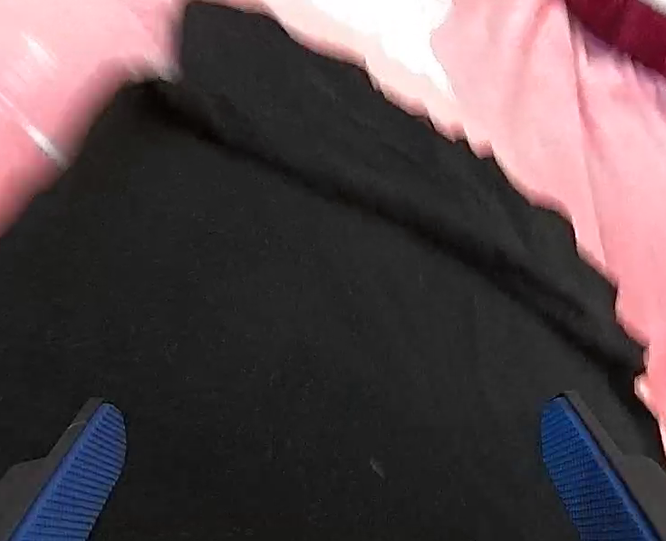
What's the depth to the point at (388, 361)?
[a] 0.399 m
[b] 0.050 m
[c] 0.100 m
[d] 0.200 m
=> d
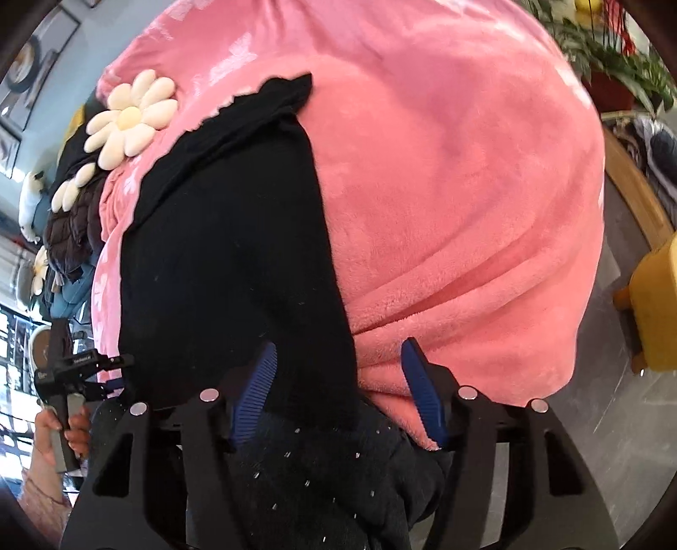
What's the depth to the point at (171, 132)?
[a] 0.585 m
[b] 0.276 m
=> a
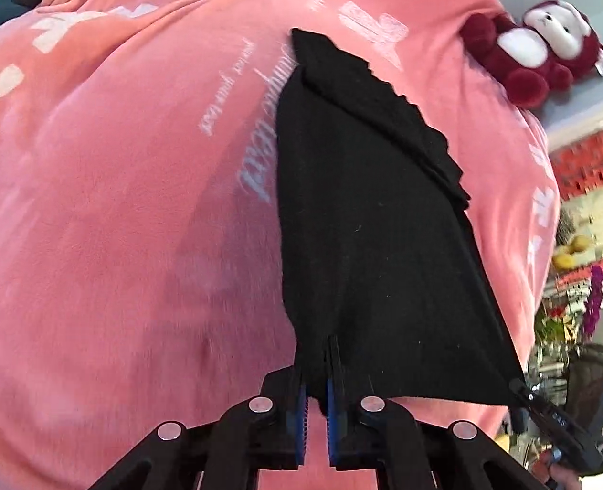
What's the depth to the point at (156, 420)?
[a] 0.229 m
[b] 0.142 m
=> b
